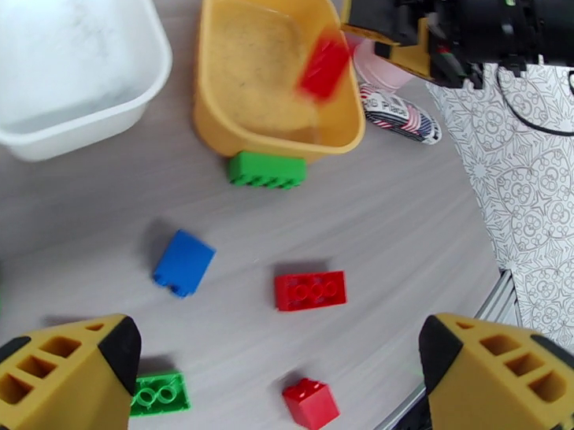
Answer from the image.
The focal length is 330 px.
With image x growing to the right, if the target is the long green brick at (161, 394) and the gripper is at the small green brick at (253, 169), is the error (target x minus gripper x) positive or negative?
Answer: negative
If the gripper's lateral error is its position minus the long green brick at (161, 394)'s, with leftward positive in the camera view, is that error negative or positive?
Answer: negative
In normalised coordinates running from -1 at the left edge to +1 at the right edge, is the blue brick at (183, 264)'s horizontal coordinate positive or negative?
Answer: negative
